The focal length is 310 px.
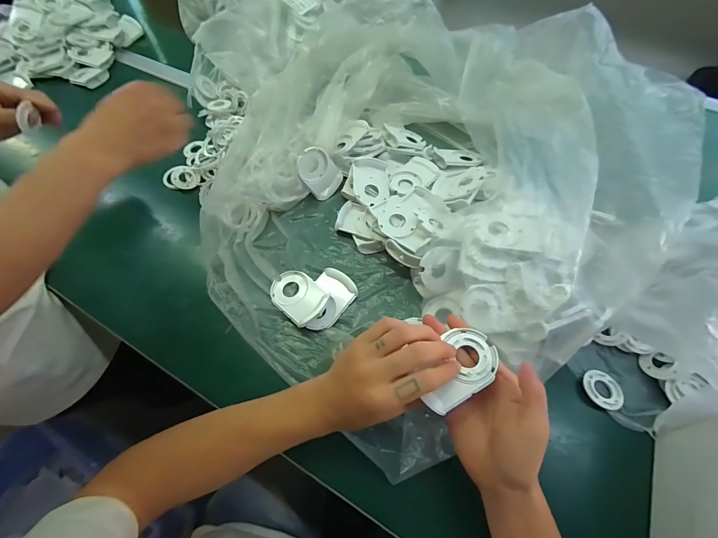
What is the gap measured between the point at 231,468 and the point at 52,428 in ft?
3.392

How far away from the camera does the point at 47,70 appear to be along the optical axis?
27.28 inches

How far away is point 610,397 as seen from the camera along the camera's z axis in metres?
0.366

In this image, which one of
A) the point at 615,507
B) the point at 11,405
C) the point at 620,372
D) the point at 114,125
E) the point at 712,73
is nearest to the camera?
the point at 114,125

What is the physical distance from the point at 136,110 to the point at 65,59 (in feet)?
2.026

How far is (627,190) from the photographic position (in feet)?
1.317

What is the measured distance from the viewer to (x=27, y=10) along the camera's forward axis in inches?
28.03

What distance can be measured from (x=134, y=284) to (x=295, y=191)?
1.584ft

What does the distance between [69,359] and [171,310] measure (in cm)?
35.7

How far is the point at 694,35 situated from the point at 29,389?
2.727m

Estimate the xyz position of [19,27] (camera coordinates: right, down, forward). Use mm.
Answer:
(-782, -557, 709)

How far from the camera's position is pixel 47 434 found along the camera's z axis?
91.1cm

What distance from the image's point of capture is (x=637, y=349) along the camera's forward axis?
1.258ft

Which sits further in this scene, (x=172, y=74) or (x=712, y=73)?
(x=712, y=73)

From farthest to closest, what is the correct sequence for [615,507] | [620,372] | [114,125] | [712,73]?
[712,73] > [615,507] > [620,372] > [114,125]

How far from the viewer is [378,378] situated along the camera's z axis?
259 millimetres

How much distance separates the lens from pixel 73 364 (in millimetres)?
470

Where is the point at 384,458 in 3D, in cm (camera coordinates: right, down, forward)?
(2.7, 20.0, 33.0)

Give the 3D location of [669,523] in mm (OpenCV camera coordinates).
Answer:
(289, 237, 293)

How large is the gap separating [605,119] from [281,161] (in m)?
0.480

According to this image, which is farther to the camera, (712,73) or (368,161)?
(712,73)

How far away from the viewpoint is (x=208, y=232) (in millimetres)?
424
